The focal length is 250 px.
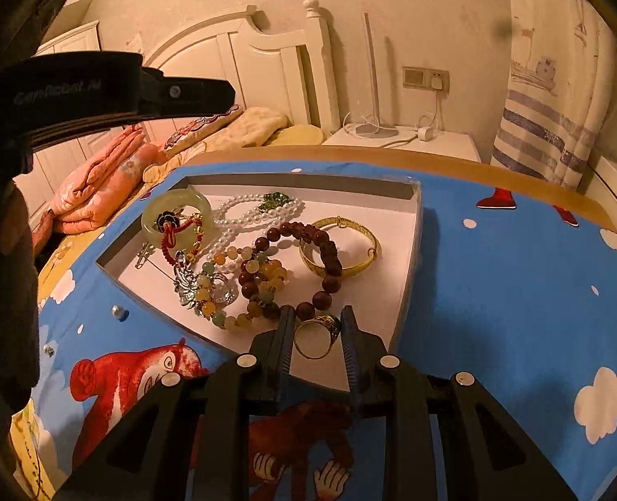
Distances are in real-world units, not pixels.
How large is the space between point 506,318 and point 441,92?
89.8cm

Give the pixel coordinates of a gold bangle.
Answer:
(367, 245)

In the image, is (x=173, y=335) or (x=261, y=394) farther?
(x=173, y=335)

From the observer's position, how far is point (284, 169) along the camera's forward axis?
0.978 ft

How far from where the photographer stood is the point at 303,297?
164 mm

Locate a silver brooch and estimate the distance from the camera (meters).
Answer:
(184, 284), 0.169 meters

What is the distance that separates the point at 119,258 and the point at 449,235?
0.338 metres

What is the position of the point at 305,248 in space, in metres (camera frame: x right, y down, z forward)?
(-0.002, -0.002, 0.187)

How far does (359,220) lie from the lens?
21.1cm

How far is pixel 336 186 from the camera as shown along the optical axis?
0.223 m

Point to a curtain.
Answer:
[555,109]

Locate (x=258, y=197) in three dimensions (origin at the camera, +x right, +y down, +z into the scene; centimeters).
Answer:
(-5.5, -5.8, 26.3)

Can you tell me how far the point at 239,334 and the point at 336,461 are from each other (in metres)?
0.099

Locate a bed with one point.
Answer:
(103, 190)

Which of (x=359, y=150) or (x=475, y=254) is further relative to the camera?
(x=359, y=150)

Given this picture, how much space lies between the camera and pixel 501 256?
0.154m

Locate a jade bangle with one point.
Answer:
(150, 214)

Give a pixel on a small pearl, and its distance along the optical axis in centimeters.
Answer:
(117, 310), 17.3 centimeters

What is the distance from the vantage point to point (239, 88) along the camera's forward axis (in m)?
0.956

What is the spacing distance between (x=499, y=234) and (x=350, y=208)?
14.2cm

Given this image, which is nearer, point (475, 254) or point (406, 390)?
point (406, 390)

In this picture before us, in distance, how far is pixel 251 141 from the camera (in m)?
0.825

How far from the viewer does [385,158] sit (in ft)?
0.979
